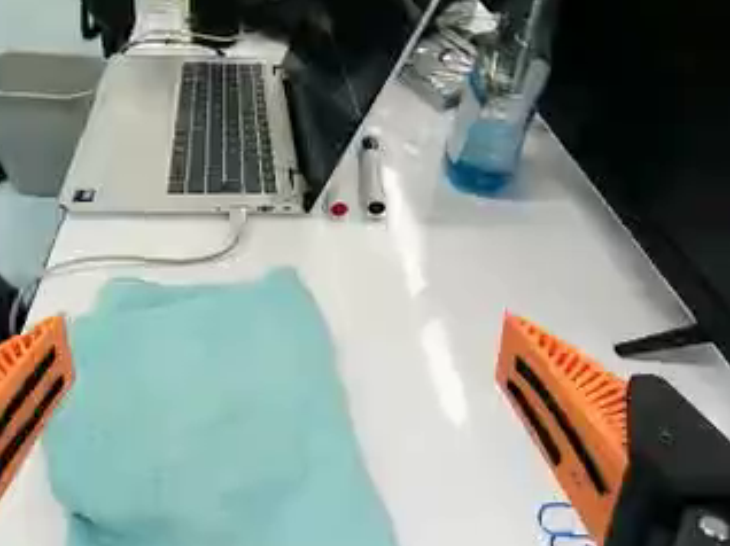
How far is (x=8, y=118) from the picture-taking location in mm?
1311

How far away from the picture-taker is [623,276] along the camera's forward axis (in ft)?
1.739

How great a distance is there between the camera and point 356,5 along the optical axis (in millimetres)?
515

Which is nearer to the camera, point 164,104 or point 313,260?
point 313,260

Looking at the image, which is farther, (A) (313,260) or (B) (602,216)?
(B) (602,216)

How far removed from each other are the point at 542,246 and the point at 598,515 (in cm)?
42.2

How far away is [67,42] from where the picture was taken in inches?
87.89

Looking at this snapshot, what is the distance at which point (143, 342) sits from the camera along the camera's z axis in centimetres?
36.3

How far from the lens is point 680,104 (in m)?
0.441

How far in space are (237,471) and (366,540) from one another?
80 mm

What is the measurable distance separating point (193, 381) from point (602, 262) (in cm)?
38.2

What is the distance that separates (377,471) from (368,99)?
279mm

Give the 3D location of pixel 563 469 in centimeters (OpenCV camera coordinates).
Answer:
(5.0, 5.0, 15.8)

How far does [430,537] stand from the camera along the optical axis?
339 millimetres

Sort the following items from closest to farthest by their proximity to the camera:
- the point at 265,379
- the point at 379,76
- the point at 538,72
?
the point at 265,379 → the point at 379,76 → the point at 538,72

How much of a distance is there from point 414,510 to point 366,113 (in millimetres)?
288

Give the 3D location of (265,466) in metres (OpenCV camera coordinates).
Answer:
(-0.057, 0.108, 0.318)

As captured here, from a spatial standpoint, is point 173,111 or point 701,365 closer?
point 701,365

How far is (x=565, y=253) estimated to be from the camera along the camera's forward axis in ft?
1.772

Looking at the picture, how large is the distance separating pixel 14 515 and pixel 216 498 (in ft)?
0.379

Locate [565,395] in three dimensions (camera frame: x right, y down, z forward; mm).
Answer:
(49, 30, 153)

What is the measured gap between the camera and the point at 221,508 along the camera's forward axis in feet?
0.974

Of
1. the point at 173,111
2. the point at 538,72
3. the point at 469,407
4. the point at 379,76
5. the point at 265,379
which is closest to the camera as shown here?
the point at 265,379
